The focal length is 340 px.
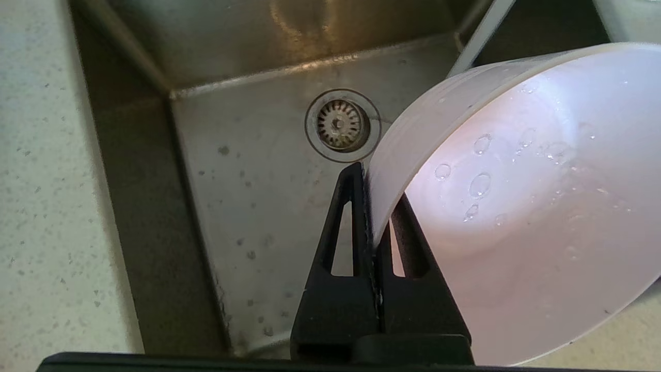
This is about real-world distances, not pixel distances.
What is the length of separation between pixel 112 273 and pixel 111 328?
0.120 feet

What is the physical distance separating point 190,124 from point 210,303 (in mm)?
252

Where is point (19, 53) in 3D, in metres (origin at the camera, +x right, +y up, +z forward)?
(-0.238, 0.104, 0.252)

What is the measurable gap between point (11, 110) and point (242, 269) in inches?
11.73

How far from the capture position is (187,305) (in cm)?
35.2

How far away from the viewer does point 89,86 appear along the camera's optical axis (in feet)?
0.871

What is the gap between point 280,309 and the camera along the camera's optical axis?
45.5cm

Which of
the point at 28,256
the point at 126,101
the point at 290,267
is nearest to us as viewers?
the point at 28,256

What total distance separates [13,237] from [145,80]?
10.07 inches

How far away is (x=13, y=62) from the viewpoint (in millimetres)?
249

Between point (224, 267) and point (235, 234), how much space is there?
0.154ft

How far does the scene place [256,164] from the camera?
486 mm

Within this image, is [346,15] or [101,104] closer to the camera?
[101,104]

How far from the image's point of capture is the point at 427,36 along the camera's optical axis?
0.535m

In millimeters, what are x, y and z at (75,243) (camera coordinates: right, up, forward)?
(-181, -37, 231)

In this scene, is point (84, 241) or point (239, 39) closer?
point (84, 241)

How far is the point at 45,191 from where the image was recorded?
0.235 metres

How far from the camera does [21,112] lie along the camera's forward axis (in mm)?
241

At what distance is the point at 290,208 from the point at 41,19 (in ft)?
1.056

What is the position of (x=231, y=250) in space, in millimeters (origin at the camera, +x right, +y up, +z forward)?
(-140, -83, 462)

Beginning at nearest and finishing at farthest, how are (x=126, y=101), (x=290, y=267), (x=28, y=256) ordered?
(x=28, y=256) < (x=126, y=101) < (x=290, y=267)

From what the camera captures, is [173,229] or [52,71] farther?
[173,229]

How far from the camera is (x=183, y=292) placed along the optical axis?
348mm
